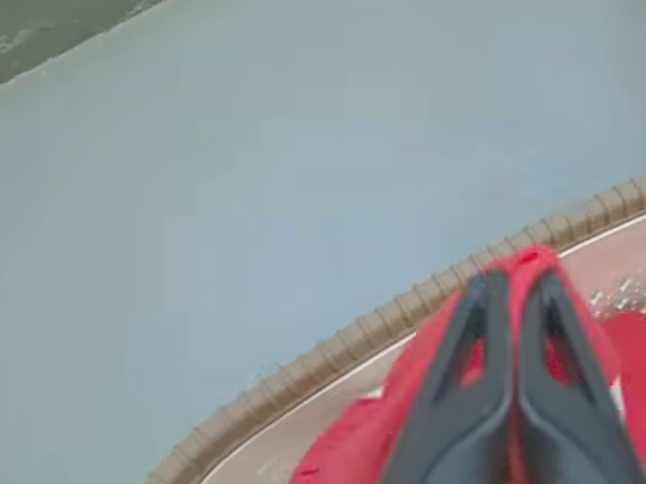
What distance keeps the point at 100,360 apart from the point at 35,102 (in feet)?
0.582

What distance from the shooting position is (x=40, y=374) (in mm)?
394

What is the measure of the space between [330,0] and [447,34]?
3.13 inches

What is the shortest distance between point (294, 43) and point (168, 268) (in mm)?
158

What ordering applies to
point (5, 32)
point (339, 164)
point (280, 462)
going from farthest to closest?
point (5, 32) → point (339, 164) → point (280, 462)

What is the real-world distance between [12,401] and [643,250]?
12.07 inches

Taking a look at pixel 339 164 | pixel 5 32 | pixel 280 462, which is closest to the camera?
pixel 280 462

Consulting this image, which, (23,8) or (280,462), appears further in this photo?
(23,8)

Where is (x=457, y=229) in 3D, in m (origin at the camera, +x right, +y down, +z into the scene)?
(0.070, -0.007, 0.383)

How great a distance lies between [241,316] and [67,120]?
0.172 m

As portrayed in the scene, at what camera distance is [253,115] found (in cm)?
44.4

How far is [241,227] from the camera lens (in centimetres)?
41.0

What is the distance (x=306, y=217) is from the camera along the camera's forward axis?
405mm

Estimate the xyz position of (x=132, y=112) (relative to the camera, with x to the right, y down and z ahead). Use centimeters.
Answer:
(-10.7, -7.5, 46.2)

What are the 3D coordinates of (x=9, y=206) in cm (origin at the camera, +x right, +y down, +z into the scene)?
(-16.7, -1.9, 44.7)

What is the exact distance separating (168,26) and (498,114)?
216 millimetres

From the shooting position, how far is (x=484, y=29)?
1.447ft

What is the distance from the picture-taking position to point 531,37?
432 millimetres

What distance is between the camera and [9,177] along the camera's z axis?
456 millimetres

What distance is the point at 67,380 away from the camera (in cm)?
39.0

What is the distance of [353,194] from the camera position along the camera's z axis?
0.406 m

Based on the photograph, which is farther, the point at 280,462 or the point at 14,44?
the point at 14,44
